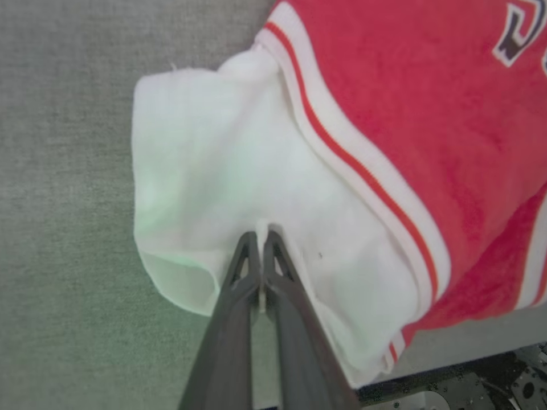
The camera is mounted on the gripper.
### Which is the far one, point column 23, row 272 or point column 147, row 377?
point column 147, row 377

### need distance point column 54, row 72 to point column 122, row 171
about 42 millimetres

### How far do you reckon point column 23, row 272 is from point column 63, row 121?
about 62 millimetres

